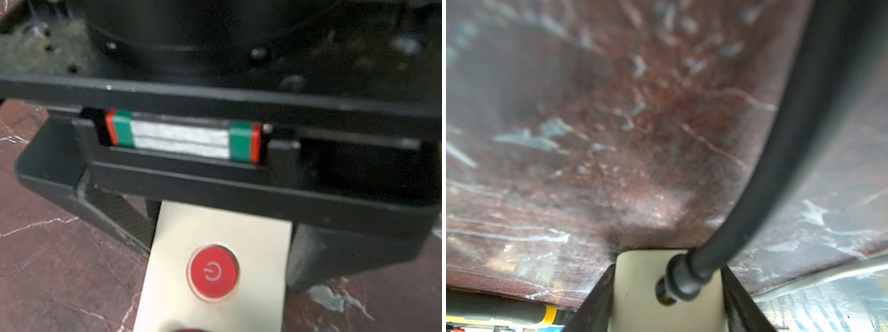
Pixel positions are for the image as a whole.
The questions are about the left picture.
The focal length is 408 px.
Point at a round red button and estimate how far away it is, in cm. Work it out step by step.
Location: (213, 273)
Endpoints: (187, 272), (239, 272)
Size in the image = 239 - 187 = 52 px
True size ~ 1.7 cm
Depth = focal length * true size / size in the image = 408 * 1.7 / 52 = 13.3 cm
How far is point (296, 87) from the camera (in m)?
0.065
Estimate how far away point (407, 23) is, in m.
0.077
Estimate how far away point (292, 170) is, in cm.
7.1
